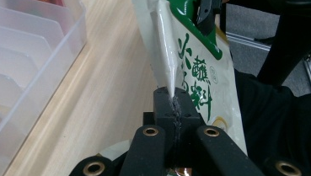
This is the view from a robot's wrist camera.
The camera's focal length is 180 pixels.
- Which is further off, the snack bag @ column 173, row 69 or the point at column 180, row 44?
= point at column 180, row 44
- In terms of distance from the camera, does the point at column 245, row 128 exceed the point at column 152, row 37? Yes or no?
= Yes.
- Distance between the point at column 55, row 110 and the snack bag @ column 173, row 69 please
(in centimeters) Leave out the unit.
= 15.7
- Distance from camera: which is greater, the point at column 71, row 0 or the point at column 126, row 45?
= point at column 126, row 45
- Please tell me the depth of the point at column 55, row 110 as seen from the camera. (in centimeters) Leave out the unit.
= 19.9
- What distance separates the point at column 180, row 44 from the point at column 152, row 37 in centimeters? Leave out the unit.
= 2.9
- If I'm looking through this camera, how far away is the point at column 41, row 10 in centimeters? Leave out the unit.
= 21.7
